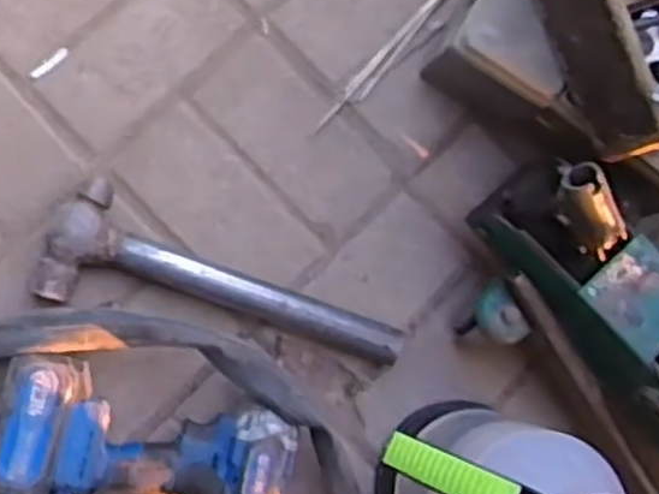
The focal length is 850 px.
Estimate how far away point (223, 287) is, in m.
0.726
